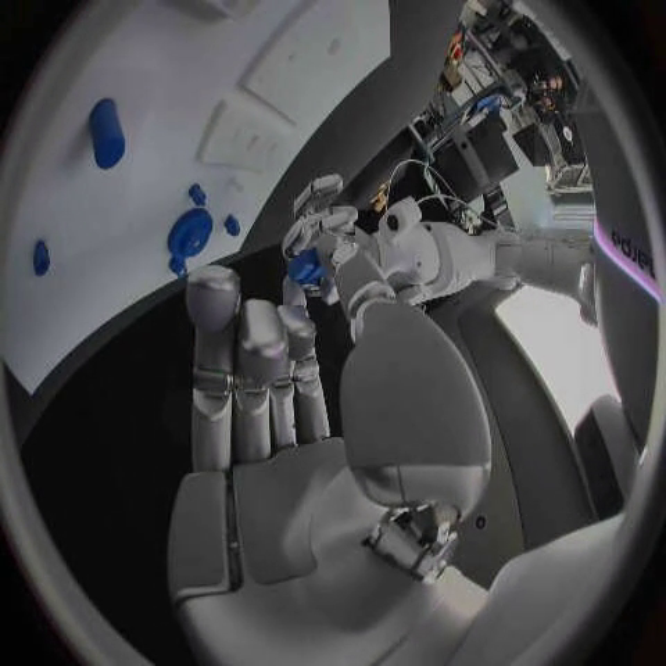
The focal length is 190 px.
### Guess how far pixel (207, 204) is from the lens.
A) 0.381 m
B) 0.176 m
B

### At what distance from the camera does pixel (462, 300) appear?
A) 3.796 m
B) 2.194 m
B

### Is pixel (472, 339) or is pixel (204, 210) the farther one from the camera?
A) pixel (204, 210)
B) pixel (472, 339)
B

### How far away from the viewer does pixel (197, 237) sit?
A) 0.179 m
B) 0.094 m
A

### how far away is pixel (473, 169) from the camera in this shot
A) 1.140 m
B) 0.678 m
C) 0.403 m
B

### For this image, determine the depth of pixel (464, 161).
A) 0.233 m
B) 0.403 m
C) 0.697 m
C

### Distance between pixel (207, 204) and pixel (472, 339) please
A) 4.122 m
B) 2.382 m
C) 7.132 m
B

